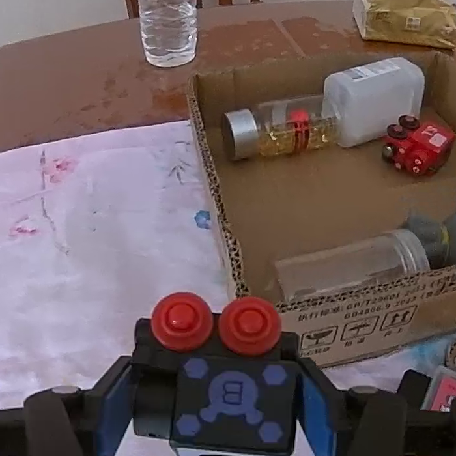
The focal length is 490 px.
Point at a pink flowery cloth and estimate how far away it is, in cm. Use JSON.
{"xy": [17, 271], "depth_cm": 34.1}
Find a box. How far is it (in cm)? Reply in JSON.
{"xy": [281, 207], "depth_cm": 35.8}
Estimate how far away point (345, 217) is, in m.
0.35
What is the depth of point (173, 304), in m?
0.14
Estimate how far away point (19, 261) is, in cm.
34.8
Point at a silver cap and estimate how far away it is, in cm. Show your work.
Pixel: (238, 125)
Opposite edges: (237, 110), (243, 158)
Span in the image = sqrt((243 - 237)^2 + (158 - 110)^2) = 48 px
Physical span: about 3.8 cm
Depth = focal length * physical span / span in the image = 490 * 3.8 / 48 = 38.8 cm
